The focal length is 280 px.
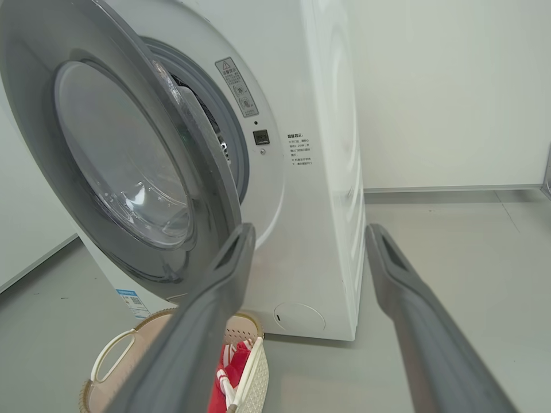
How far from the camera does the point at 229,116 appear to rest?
37.0 centimetres

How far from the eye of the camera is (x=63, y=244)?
44.57 inches

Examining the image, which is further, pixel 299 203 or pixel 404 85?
pixel 404 85

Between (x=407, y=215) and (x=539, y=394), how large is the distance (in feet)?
1.85

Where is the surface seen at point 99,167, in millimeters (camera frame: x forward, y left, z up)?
(498, 300, 66)

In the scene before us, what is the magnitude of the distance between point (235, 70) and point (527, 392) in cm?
63.3

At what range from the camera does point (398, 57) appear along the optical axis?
70.4cm

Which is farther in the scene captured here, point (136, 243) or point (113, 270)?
point (113, 270)

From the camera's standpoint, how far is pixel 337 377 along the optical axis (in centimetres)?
49.9

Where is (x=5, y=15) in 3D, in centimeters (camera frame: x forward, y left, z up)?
(28.7, 27.5, 19.4)

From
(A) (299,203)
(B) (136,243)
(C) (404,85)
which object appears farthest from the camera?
(C) (404,85)

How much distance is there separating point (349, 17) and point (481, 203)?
0.68m

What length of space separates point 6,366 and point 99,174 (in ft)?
2.10

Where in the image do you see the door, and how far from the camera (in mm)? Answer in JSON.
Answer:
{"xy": [35, 114], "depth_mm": 419}

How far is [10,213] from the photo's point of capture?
96.9 cm

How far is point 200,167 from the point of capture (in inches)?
9.74

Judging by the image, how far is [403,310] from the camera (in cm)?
6.8

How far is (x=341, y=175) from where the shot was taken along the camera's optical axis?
1.437ft
